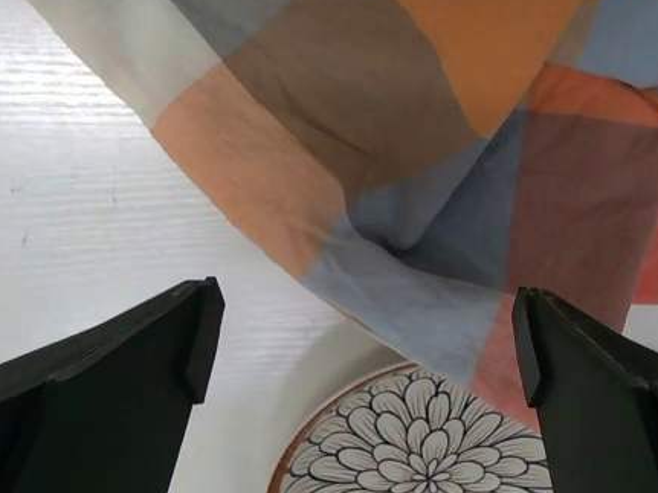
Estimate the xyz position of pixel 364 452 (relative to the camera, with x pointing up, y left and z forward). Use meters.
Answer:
(-0.125, -0.022, 0.366)

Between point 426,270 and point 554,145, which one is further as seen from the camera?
point 426,270

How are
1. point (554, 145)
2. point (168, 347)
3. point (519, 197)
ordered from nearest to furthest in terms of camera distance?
1. point (168, 347)
2. point (554, 145)
3. point (519, 197)

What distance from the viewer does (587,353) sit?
0.098 m

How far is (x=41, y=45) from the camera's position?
11.64 inches

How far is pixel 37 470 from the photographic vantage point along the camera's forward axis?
3.33 inches

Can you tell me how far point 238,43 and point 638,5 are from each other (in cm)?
18.0

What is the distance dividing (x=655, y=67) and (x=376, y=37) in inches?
5.06

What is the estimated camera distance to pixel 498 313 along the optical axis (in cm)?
31.2

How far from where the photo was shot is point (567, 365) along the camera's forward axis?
111 mm

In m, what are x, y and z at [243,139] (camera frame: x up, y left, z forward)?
(0.052, 0.041, 0.295)

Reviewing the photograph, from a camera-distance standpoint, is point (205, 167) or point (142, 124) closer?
point (205, 167)

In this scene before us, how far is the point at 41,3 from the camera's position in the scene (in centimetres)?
28.6

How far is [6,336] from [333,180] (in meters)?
0.197

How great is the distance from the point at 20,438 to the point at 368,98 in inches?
9.72

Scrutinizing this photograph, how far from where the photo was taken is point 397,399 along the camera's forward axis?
1.163 feet

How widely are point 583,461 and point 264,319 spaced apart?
255mm

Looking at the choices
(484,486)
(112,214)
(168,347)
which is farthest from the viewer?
(484,486)

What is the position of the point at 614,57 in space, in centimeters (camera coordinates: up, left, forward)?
(8.0, -12.0, 23.9)

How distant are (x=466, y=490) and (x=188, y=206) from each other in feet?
0.807

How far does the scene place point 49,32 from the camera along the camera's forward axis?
11.57 inches

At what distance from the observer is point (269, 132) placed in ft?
0.985

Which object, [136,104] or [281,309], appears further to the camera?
[281,309]
